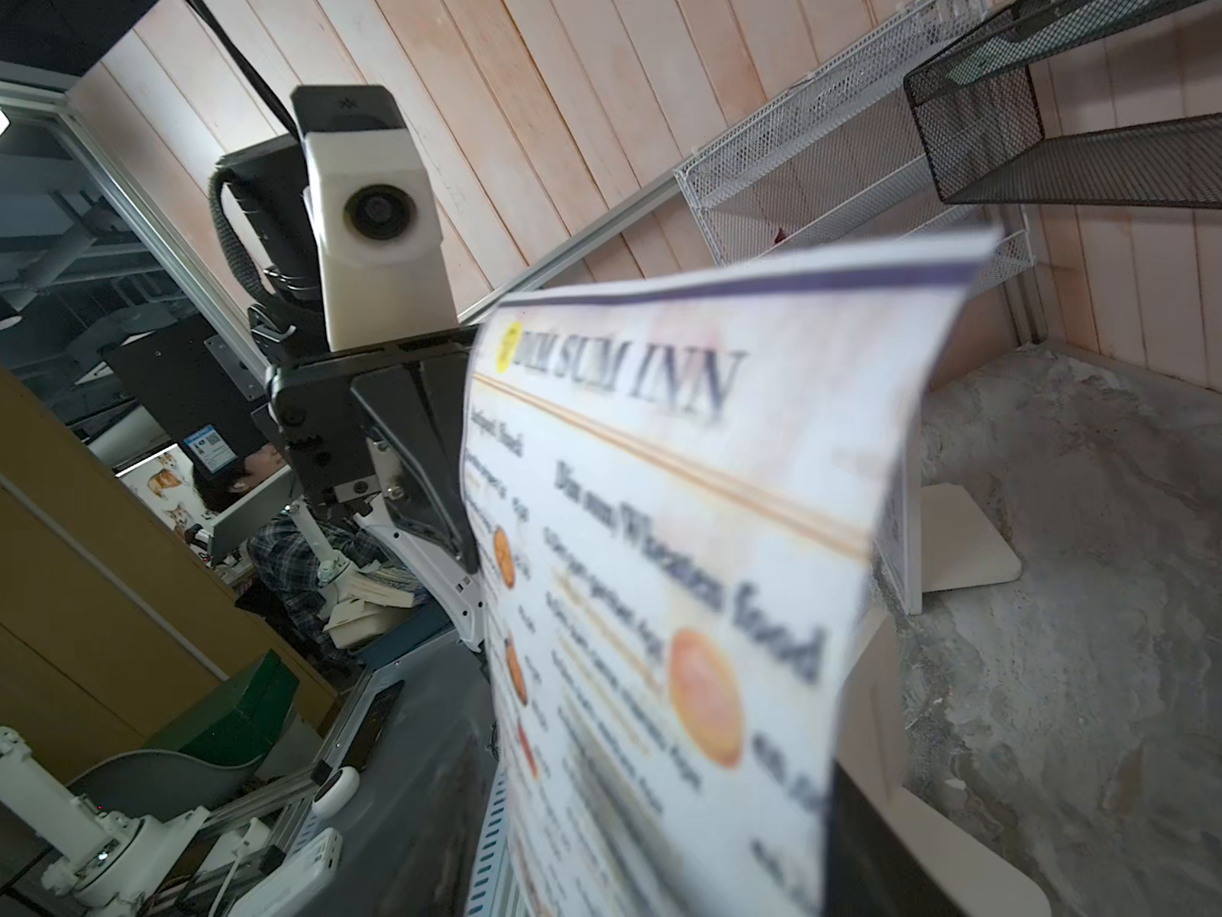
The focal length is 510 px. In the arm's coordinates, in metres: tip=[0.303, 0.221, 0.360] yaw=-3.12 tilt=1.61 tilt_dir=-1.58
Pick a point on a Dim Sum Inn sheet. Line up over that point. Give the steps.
Dim Sum Inn sheet: at (688, 415)
Spot straight below the gripper: (634, 744)
Offset right in the picture ≈ 0.037 m
Offset up in the picture ≈ -0.009 m (measured parallel to the ground, though from here the point appears above the landing spot)
Picture right, in the arm's axes = (cos(yaw), sin(yaw)) = (cos(-3.12), sin(-3.12)) = (-1.000, -0.022)
Picture up, in the arm's axes = (-sin(yaw), cos(yaw)) = (0.022, -1.000)
Move = offset right × picture right + offset up × picture up = 0.037 × (-1.000, -0.022) + (-0.009) × (0.022, -1.000) = (-0.037, 0.008) m
New position = tip + move = (0.303, 0.221) + (-0.037, 0.008) = (0.266, 0.229) m
Distance to move = √((-0.037)² + 0.008²) = 0.038 m
Lined up before the move (within 0.02 m)? 0.038 ≥ 0.02, so no
